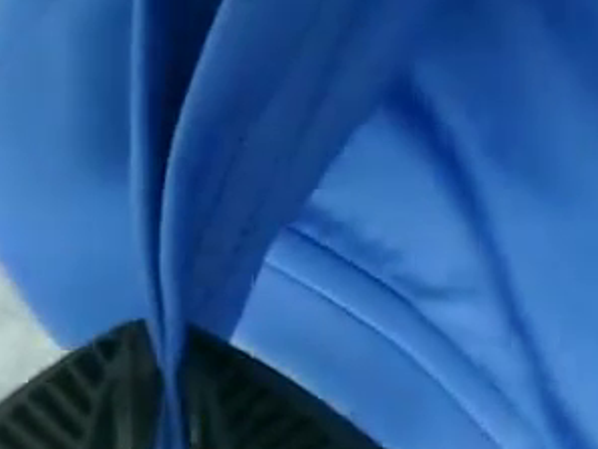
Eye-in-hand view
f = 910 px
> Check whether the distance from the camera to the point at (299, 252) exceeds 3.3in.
yes
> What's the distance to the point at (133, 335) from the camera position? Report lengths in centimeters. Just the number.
12.9
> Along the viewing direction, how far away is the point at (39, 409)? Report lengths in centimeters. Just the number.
10.9
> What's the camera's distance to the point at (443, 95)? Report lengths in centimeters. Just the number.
17.2
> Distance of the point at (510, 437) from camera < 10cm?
no
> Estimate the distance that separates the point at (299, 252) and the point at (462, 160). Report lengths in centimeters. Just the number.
3.8
